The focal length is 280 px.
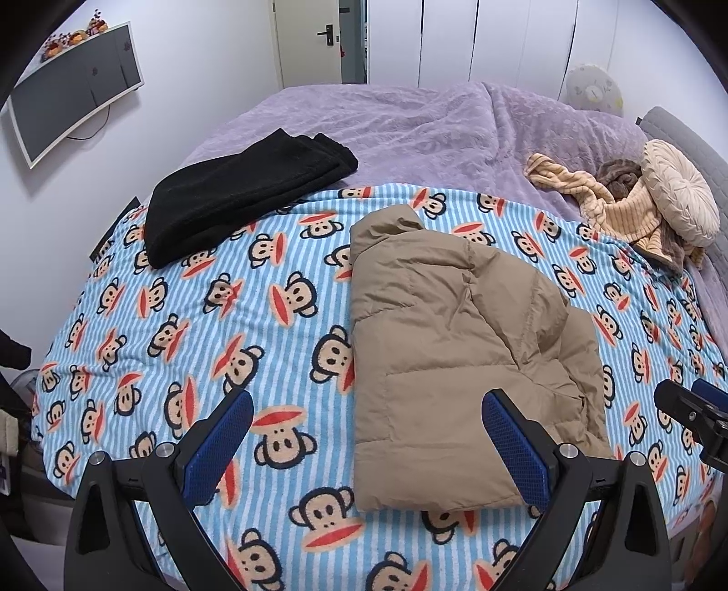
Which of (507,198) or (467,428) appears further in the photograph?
(507,198)

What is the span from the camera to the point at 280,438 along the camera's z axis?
0.943 ft

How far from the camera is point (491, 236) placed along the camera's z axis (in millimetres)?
483

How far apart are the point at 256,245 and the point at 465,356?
1.223 ft

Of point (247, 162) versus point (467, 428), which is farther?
point (247, 162)

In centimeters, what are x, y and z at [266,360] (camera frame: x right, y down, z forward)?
(-12.9, 6.4, 34.4)

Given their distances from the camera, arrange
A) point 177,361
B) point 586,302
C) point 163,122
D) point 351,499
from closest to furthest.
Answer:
point 351,499
point 177,361
point 586,302
point 163,122

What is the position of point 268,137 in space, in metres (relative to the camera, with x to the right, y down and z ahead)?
(-0.259, -0.458, 0.606)

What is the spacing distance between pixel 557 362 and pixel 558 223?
17.73 inches

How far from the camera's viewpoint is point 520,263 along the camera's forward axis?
27.9 cm

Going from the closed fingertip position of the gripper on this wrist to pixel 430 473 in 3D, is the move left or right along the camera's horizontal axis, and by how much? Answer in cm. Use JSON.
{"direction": "right", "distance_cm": 5.1}

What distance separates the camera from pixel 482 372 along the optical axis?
0.759 feet

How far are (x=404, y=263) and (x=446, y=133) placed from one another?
1.903ft

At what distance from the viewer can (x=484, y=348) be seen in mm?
246

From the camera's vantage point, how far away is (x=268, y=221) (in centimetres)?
48.4

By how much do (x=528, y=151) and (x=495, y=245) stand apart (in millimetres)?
471

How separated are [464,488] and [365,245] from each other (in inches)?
11.75

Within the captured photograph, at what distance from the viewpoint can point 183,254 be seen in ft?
1.410

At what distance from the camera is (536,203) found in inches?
22.56

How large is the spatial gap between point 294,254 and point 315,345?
0.161 meters

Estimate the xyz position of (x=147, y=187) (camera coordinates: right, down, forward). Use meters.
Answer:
(-1.172, -0.664, 1.053)

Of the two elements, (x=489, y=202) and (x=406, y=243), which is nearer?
(x=406, y=243)

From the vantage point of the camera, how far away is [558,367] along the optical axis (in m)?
0.257

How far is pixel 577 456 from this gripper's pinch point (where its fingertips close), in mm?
97

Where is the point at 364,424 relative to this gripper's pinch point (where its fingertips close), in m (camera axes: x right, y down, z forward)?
(-0.001, 0.068, 0.109)

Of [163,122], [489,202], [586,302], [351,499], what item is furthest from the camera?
[163,122]

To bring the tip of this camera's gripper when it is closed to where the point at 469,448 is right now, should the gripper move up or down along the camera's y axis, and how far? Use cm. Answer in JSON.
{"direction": "down", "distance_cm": 7.8}
